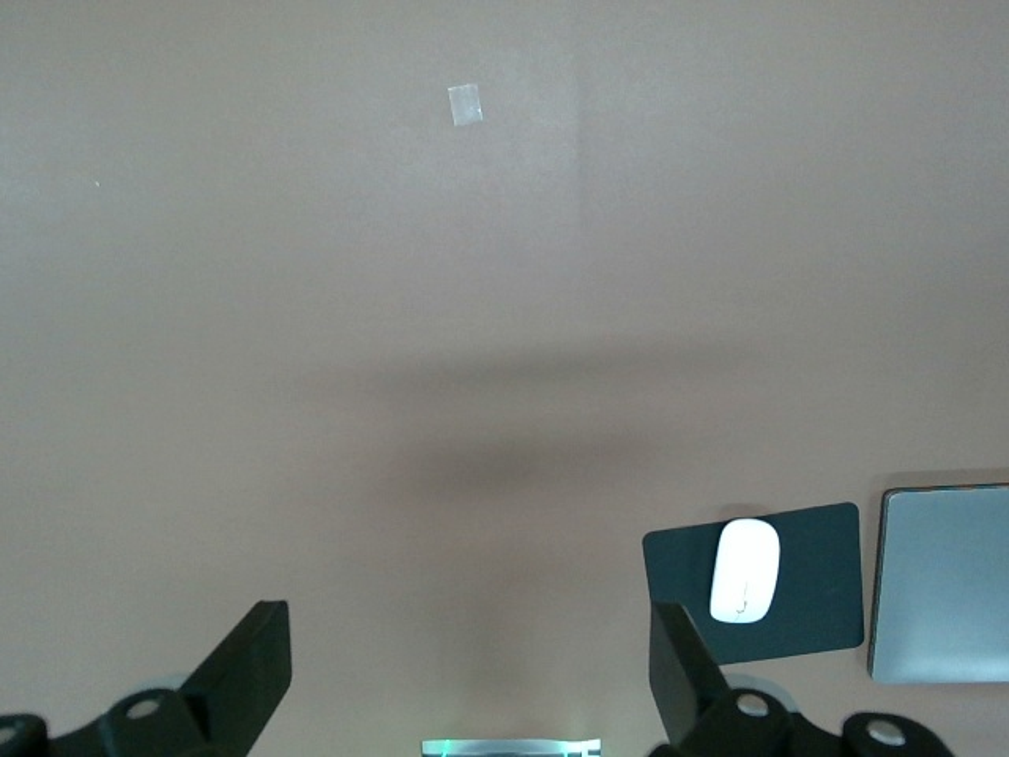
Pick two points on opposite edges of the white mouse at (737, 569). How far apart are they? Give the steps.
True span ≈ 5.8 cm
Opposite edges: (714, 566), (775, 576)
Span in the image = √((775 - 714)² + (576 - 566)²) = 62 px
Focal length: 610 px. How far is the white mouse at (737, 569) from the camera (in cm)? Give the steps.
Depth = focal length · true span / span in the image = 610 · 5.8 / 62 = 57.1 cm
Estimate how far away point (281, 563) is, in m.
0.619
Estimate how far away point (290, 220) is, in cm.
53.0
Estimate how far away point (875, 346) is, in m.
0.537
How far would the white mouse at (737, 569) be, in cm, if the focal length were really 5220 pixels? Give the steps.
Depth = focal length · true span / span in the image = 5220 · 5.8 / 62 = 488.3 cm
